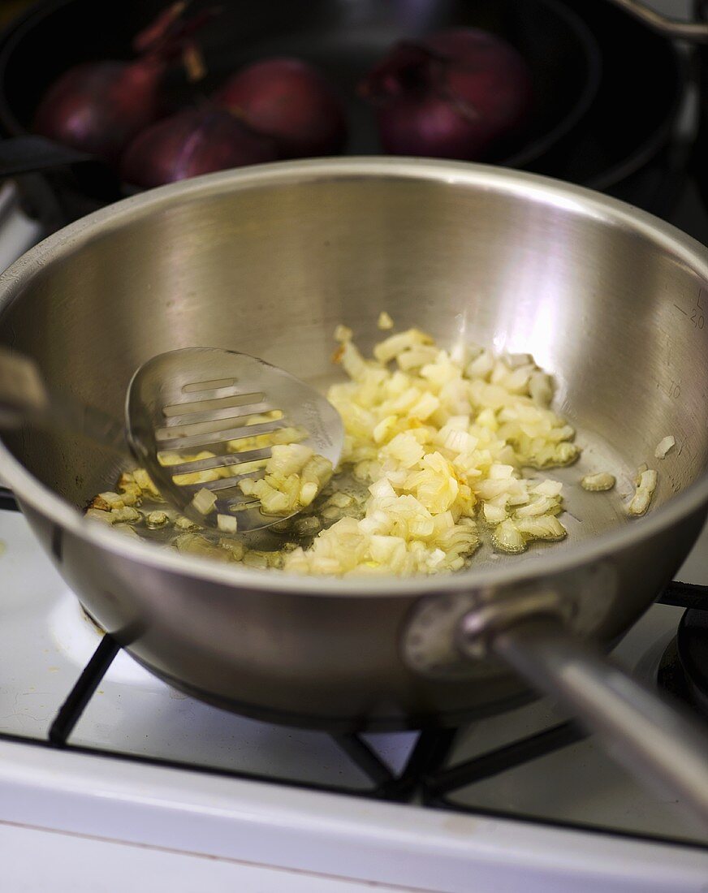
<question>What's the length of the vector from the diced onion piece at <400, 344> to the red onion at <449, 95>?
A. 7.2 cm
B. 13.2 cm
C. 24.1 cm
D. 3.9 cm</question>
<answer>B. 13.2 cm</answer>
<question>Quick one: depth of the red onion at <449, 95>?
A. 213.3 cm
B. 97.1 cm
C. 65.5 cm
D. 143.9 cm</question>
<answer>C. 65.5 cm</answer>
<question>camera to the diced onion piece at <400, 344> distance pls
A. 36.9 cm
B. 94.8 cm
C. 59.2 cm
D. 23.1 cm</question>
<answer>C. 59.2 cm</answer>
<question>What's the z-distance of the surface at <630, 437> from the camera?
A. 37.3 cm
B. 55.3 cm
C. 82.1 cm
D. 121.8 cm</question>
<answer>B. 55.3 cm</answer>
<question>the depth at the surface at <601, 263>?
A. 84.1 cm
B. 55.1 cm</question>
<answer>B. 55.1 cm</answer>
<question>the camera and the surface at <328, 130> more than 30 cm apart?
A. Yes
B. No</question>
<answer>A. Yes</answer>
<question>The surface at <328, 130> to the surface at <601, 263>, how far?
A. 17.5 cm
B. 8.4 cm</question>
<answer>A. 17.5 cm</answer>
